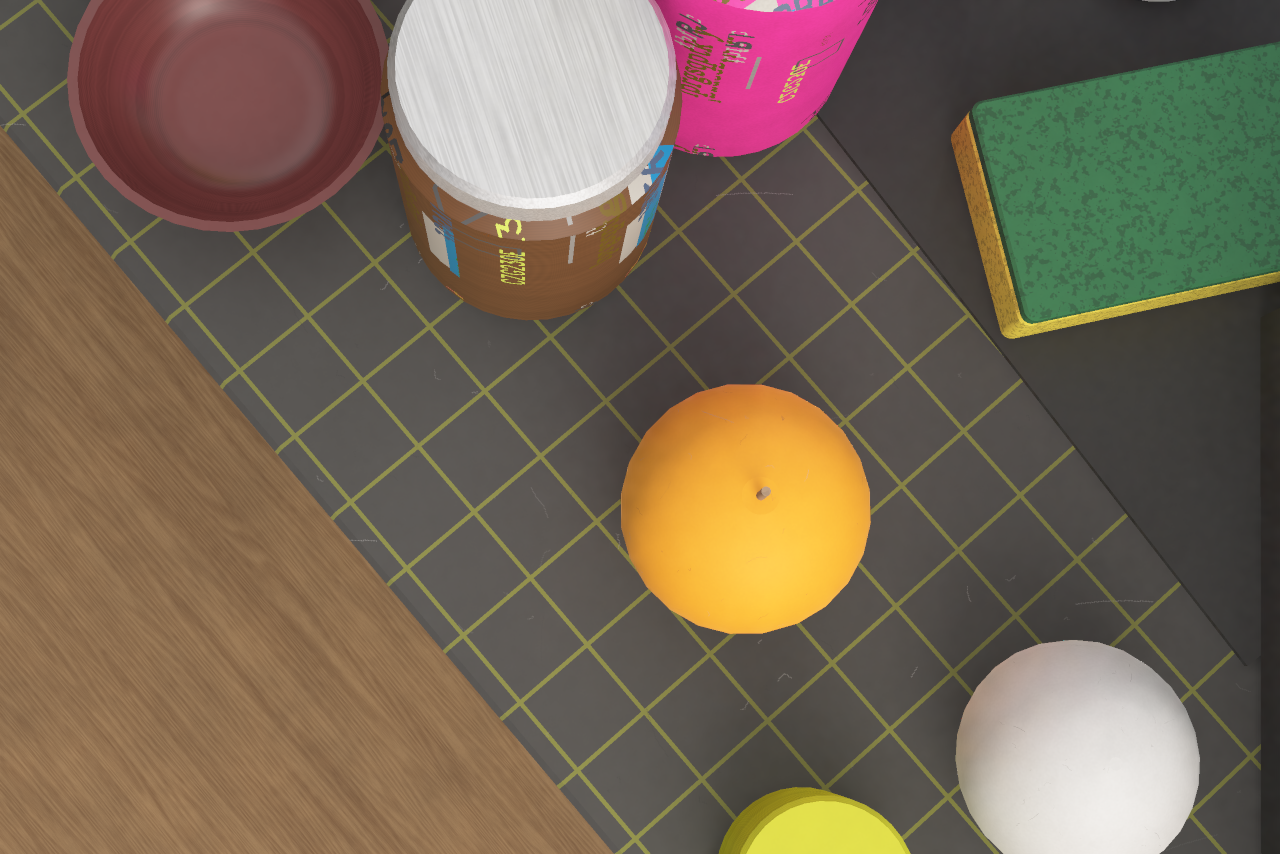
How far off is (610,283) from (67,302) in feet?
2.501

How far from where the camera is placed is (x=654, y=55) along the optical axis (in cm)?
41.6

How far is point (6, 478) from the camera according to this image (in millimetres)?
1144

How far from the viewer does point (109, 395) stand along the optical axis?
3.797 feet

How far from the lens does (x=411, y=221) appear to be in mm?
484

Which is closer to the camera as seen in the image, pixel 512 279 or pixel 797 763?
pixel 512 279

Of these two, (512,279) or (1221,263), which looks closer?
(512,279)

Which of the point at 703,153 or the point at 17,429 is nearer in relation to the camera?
the point at 703,153

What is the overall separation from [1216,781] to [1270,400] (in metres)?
0.118

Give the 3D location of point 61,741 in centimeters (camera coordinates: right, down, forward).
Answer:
(-38.0, 20.7, 112.0)

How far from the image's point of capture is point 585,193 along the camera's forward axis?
410mm

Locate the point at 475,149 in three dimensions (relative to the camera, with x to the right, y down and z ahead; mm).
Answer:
(-39, -67, 409)

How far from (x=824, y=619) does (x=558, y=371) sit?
0.111m

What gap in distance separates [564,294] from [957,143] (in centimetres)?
13.7

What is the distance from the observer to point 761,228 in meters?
0.534

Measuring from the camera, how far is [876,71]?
0.542 metres

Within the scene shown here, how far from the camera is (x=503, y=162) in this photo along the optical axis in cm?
40.9

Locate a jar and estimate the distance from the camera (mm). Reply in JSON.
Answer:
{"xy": [531, 144], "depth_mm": 410}
